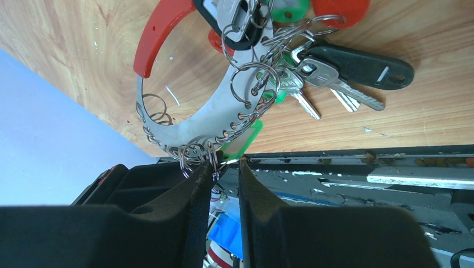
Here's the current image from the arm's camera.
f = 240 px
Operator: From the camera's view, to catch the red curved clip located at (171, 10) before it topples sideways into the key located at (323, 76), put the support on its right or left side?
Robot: right
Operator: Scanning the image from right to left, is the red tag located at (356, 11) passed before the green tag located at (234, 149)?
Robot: yes
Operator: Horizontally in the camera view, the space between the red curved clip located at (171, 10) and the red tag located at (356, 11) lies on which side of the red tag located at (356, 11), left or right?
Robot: left
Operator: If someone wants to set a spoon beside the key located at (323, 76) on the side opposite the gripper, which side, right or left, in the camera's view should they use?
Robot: right
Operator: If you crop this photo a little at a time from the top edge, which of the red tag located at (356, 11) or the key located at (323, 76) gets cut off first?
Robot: the red tag
